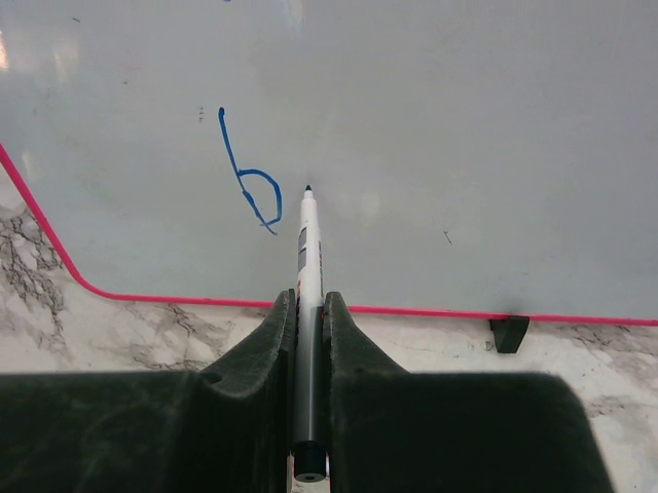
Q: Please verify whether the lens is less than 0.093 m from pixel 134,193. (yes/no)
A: no
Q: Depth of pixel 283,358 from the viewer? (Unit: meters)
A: It's roughly 0.092 m from the lens.
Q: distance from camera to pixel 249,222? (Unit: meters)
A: About 0.228 m.
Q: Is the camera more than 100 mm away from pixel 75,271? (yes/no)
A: yes
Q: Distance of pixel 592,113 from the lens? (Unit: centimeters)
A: Somewhere near 17.5 cm.
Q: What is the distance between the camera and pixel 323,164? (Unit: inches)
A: 7.9 in or so.
